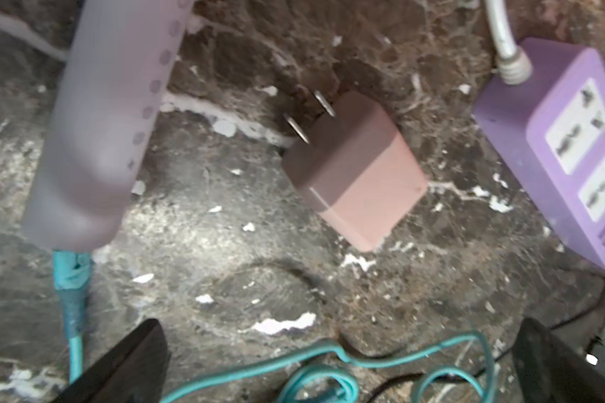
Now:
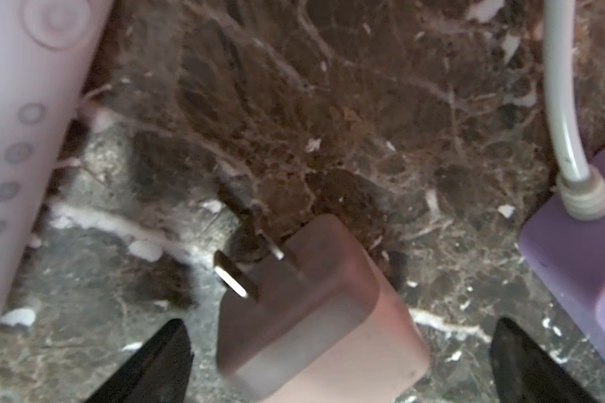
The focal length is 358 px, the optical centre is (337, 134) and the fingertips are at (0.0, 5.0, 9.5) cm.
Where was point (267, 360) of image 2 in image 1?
[330, 178]
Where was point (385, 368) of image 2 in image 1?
[402, 183]
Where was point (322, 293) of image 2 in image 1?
[362, 128]
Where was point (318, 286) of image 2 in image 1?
[358, 127]
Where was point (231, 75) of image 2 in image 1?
out of view
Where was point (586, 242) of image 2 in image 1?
[517, 94]
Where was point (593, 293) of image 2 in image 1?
[524, 122]
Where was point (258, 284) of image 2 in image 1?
[314, 136]
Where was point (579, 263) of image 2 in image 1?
[514, 108]
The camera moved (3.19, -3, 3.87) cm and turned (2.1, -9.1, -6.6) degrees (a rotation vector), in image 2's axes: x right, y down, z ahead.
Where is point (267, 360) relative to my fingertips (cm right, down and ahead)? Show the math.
Match in image 1: (330, 178)
Lens distortion: small
Without the rotation = (330, 178) rotated by (-2.1, 9.1, 6.6) degrees = (381, 194)
Disparity in y = 194 - 360 = -166 px
Pixels from centre = 194 - 134 = 60 px
Depth = (focal length * move down - pixels from centre * move ahead) / disparity = (358 * (-3) - 60 * 3.87) / (-166) = (-1074 - 232.2) / (-166) = -1306.2 / (-166) = 7.9 cm
Right of the camera ≈ -1.5 cm
Down from the camera ≈ 4.6 cm
Offset = (right, down, depth) - fingertips = (-1.5, 4.6, 7.9) - (0.0, 5.0, 9.5) = (-1.5, -0.4, -1.6) cm
Between the fingers? maybe
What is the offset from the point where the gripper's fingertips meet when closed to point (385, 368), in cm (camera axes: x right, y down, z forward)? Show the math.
Match in image 1: (402, 183)
Lens distortion: small
Without the rotation = (402, 183) rotated by (-2.1, 9.1, 6.6) degrees = (456, 210)
Disparity in y = 210 - 368 = -158 px
Pixels from centre = 210 - 134 = 76 px
Depth = (focal length * move down - pixels from centre * move ahead) / disparity = (358 * (-3) - 76 * 3.87) / (-158) = (-1074 - 294.12) / (-158) = -1368.12 / (-158) = 8.7 cm
Right of the camera ≈ 1.2 cm
Down from the camera ≈ 5.4 cm
Offset = (right, down, depth) - fingertips = (1.2, 5.4, 8.7) - (0.0, 5.0, 9.5) = (1.2, 0.4, -0.8) cm
Between the fingers? yes
